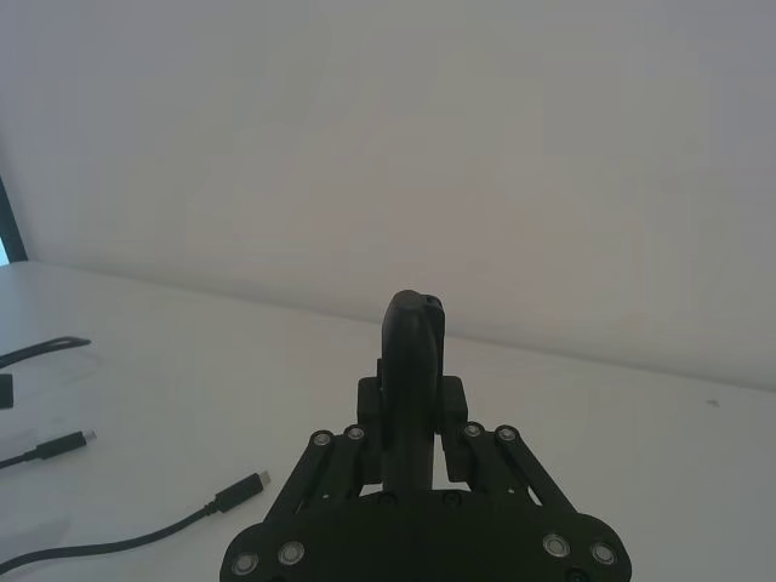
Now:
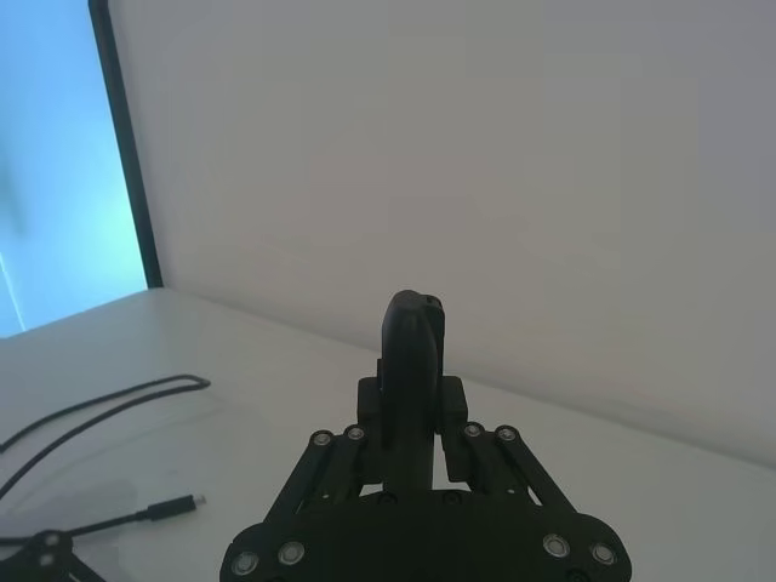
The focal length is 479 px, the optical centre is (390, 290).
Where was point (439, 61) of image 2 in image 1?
[293, 23]
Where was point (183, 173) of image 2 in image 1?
[38, 137]
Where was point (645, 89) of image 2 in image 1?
[465, 53]
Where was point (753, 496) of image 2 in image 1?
[559, 377]
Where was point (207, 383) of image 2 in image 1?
[86, 342]
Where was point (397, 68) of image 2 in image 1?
[254, 29]
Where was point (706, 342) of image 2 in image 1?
[527, 264]
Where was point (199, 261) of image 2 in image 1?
[67, 230]
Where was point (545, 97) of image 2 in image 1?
[387, 59]
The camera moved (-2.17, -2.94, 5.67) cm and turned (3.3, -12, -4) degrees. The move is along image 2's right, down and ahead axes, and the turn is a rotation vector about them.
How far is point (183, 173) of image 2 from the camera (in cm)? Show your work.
In image 1: (38, 137)
Lens distortion: small
With the camera's turn undone = (38, 137) rotated by (-3.3, 12, 4) degrees = (186, 165)
Disparity in y = 165 - 173 = -8 px, too small to triangulate
Estimated depth: about 67.2 cm
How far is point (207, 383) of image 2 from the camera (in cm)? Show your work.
In image 1: (86, 342)
Lens distortion: small
With the camera's turn undone = (86, 342) rotated by (-3.3, 12, 4) degrees = (207, 347)
Disparity in y = 347 - 383 = -36 px
Pixels from centre = 347 - 290 = 57 px
Depth = (focal length * move down - pixels from centre * move ahead) / disparity = (479 * (-2.94) - 57 * 5.67) / (-36) = (-1408.26 - 323.19) / (-36) = -1731.45 / (-36) = 48.1 cm
